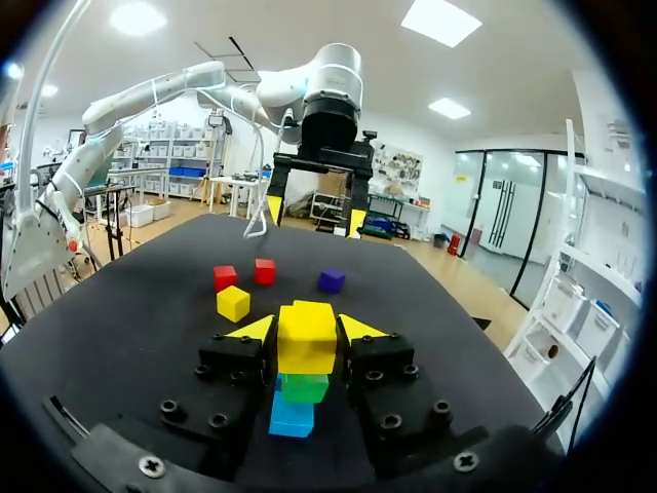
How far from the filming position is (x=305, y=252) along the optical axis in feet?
1.658

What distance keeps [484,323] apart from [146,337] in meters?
1.032

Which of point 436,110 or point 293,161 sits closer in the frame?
point 293,161

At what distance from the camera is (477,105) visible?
221.6 cm

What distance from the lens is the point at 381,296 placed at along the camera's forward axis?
1.202 ft

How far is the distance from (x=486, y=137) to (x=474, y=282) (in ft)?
9.928

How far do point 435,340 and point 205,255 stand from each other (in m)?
0.427

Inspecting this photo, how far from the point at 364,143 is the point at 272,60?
2.037 meters

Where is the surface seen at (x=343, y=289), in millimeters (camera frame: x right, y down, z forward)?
(52, 89, 373)

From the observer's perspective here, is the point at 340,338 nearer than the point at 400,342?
No

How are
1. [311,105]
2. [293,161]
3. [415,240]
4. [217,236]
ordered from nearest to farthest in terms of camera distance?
[311,105], [293,161], [217,236], [415,240]

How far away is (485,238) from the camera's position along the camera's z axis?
316.1 cm

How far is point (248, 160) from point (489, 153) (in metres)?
4.914

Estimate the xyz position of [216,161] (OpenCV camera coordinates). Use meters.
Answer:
(-1.989, -1.568, 3.918)

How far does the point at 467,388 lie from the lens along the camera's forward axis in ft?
0.533

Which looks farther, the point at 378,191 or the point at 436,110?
the point at 378,191

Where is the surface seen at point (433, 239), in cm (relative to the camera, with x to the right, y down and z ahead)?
(264.0, 2.6, 427.0)

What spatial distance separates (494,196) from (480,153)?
102.5 centimetres

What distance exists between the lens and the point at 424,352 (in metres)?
0.232

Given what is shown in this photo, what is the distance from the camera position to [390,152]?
409.7 cm

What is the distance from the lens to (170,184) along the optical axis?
12.681ft

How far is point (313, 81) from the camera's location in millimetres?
286

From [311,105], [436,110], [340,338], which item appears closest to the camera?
[340,338]
